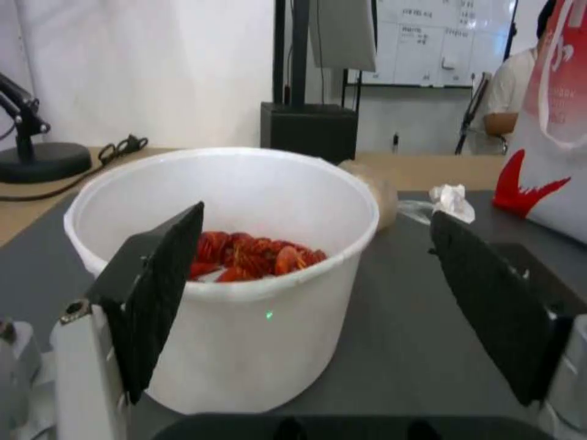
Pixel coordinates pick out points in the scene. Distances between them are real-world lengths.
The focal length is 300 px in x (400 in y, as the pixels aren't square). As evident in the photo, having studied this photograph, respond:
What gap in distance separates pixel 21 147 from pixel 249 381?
0.598m

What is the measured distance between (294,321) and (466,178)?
639mm

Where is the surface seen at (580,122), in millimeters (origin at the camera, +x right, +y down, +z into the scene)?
(366, -93, 374)

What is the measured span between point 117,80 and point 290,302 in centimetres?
71.0

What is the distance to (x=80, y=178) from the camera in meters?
0.523

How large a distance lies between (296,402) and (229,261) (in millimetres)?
144

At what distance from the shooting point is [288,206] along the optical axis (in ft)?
1.076

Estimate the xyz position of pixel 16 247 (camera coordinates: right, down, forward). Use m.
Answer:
(-0.315, 0.024, 0.333)

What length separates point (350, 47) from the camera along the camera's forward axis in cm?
176.4

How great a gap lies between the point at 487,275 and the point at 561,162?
1.495 feet

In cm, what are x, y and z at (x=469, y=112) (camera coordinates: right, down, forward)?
(130.5, -59.9, 217.2)

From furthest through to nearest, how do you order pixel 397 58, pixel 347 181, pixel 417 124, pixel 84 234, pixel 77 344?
pixel 417 124, pixel 397 58, pixel 347 181, pixel 84 234, pixel 77 344

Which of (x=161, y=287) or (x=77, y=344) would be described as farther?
(x=161, y=287)

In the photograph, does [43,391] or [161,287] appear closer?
[43,391]

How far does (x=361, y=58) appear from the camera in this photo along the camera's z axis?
68.64 inches

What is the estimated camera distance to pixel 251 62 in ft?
2.319

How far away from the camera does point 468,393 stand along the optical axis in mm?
215

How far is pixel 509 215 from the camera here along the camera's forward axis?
1.629 ft

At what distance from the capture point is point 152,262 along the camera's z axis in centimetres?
8.7

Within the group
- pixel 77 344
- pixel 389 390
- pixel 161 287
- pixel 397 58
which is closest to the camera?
pixel 77 344

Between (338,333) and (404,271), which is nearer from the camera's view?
(338,333)

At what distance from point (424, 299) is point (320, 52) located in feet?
6.154

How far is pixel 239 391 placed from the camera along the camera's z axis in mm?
180
